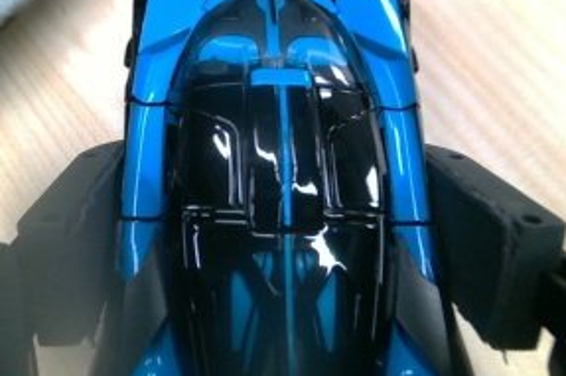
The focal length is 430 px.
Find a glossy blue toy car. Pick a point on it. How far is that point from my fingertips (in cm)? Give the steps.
Where the fingertips would meet: at (261, 168), depth ≈ 11.2 cm
Glossy blue toy car: at (273, 195), depth ≈ 7.3 cm
Forward = object depth - fingertip depth = 7.3 - 11.2 = -3.9 cm
Right of the fingertips ≈ -0.1 cm
Down from the fingertips ≈ 0.2 cm
Total distance = √(forward² + right² + down²) = √((-3.9)² + (-0.1)² + 0.2²) = 3.9 cm
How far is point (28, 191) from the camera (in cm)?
11.5
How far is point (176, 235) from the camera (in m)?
0.074
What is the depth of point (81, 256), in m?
0.068
